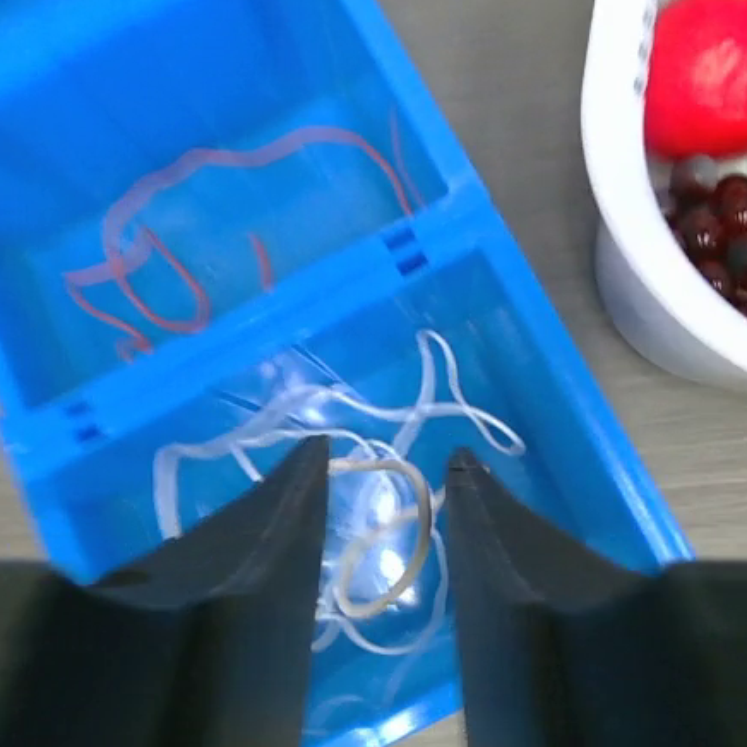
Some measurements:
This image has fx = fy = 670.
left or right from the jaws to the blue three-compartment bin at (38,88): left
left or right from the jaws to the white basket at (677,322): right
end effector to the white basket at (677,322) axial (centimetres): 6
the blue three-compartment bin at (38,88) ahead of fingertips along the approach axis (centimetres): 19
